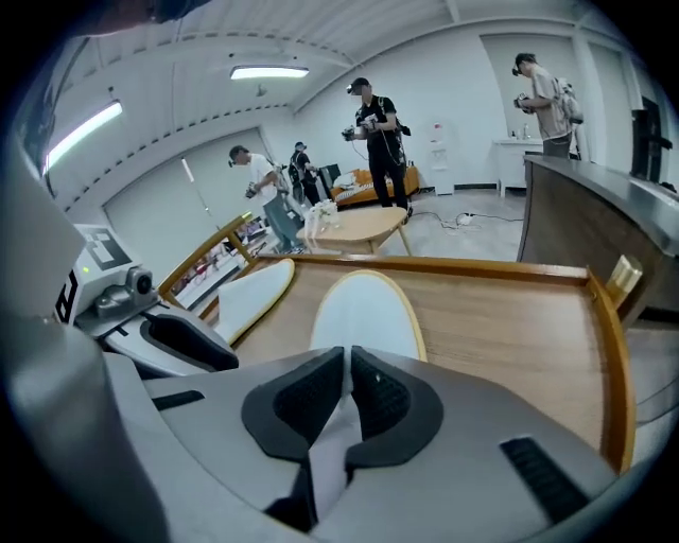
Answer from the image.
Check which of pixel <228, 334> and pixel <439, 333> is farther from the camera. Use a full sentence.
Ranking pixel <228, 334> and pixel <439, 333> by depth, the farther comes out as pixel <228, 334>.
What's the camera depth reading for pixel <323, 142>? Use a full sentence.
Along the camera's viewing axis, pixel <323, 142> is 122.9 inches out.
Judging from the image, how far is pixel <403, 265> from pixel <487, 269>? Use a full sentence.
Measured point to point, pixel <403, 265> and pixel <487, 269> are 3.5 inches apart.
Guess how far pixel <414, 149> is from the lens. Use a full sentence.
The range from the camera to pixel <414, 149> is 89.4 inches.
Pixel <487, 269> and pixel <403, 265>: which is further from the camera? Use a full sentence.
Given pixel <487, 269> and pixel <403, 265>, the farther one from the lens is pixel <403, 265>.
